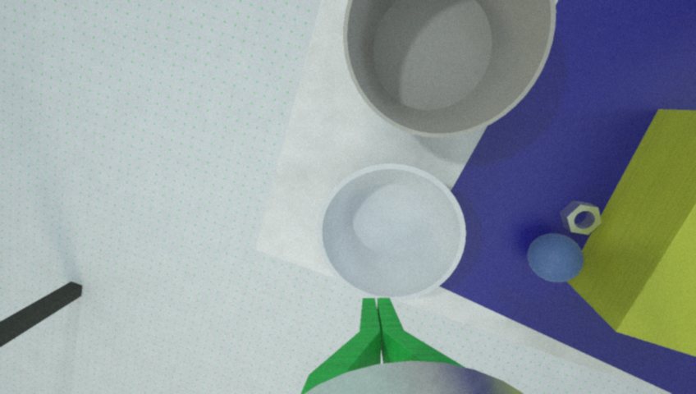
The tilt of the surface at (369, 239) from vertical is 90°.
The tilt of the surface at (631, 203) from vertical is 0°.
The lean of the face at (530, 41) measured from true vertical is 10°.
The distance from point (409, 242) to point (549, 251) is 11.9 centimeters.
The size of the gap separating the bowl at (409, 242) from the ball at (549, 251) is 7.0 centimeters.
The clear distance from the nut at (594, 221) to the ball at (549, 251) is 0.6 centimeters.
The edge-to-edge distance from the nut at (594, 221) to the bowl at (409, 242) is 10.0 centimeters.
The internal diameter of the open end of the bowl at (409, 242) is 11.6 centimeters.
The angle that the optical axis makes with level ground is 73°.
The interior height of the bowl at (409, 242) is 4.2 centimeters.
